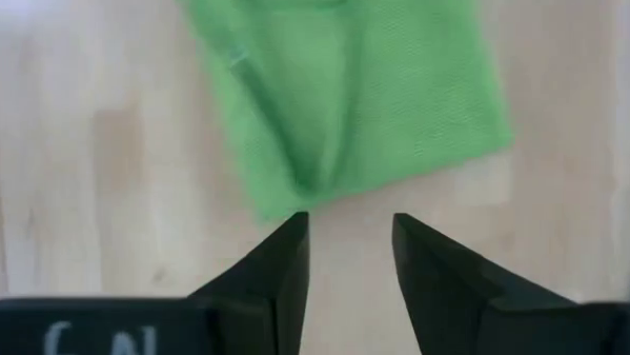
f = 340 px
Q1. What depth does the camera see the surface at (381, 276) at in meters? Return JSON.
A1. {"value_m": 0.214}

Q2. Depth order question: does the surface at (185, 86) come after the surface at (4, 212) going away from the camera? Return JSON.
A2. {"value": false}

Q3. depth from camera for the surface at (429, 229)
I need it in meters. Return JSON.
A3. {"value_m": 0.094}

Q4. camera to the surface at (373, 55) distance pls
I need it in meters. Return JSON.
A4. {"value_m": 0.208}

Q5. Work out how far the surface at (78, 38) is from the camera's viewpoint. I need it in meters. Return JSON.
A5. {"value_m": 0.248}

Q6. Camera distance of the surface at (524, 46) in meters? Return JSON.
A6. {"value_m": 0.192}

